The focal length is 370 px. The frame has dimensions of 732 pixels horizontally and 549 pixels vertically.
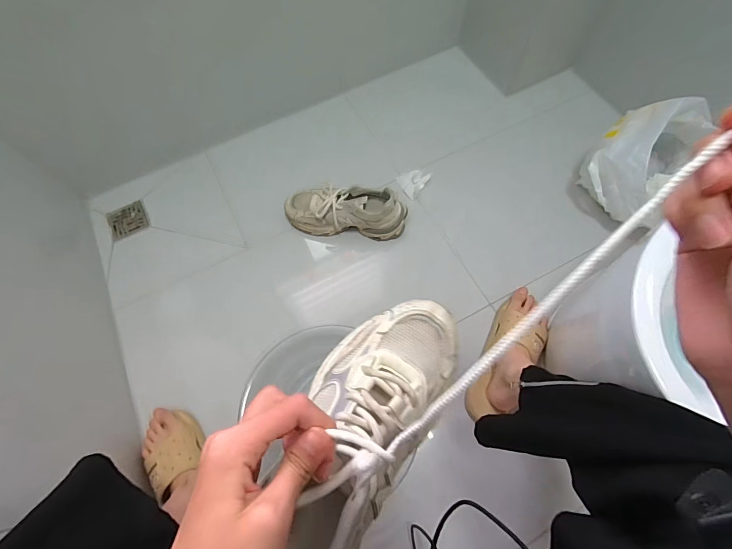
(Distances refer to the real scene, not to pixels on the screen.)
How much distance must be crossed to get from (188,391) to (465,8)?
4.373ft

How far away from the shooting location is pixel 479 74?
120.3 centimetres

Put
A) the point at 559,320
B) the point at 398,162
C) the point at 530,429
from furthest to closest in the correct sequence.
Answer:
the point at 398,162 → the point at 559,320 → the point at 530,429

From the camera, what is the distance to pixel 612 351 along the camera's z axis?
0.538 metres

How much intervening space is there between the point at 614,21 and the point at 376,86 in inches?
25.89

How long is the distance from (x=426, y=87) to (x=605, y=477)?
3.658 ft

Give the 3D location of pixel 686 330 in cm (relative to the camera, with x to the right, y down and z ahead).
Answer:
(16.8, 2.9, 19.5)

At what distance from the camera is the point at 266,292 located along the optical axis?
36.00 inches

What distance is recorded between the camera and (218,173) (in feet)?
3.337

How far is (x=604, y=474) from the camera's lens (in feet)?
1.239

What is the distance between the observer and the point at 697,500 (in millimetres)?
170

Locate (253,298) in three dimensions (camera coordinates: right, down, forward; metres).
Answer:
(-0.275, 0.059, 0.905)

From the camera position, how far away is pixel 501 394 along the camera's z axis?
0.717 meters

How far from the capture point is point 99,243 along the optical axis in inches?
39.29

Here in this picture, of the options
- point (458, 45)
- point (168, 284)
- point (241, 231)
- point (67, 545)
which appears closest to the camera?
point (67, 545)

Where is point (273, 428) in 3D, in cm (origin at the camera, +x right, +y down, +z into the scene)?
(-5.5, 9.2, 22.2)

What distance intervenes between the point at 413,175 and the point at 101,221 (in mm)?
852

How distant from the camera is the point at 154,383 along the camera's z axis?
2.635 ft

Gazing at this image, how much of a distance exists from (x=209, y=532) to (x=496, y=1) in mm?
1424

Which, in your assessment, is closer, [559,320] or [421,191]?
[559,320]

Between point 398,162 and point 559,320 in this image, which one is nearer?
point 559,320

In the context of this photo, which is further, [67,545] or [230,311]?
[230,311]

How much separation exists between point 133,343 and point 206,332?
0.516 feet
